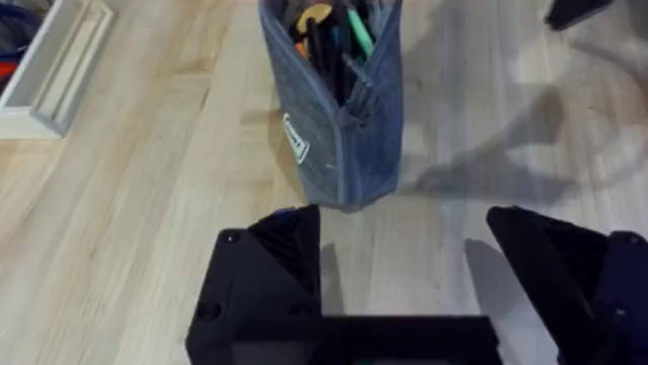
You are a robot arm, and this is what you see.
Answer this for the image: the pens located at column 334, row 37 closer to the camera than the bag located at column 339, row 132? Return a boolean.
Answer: False
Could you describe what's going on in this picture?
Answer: A robot's dark gripper is open over a pale table, with an upright grey-blue pouch full of pens and similar items just ahead of it. Part of a white tray or box shows in the upper left corner, and shadows fall across the right side.
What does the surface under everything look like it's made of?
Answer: It seems to be made of light-coloured wood, with visible grain.
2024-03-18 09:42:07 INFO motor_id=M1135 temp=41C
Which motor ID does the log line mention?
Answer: The log line gives the motor ID as M1135.
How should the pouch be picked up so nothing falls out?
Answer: Keep it upright and grip its sides gently.
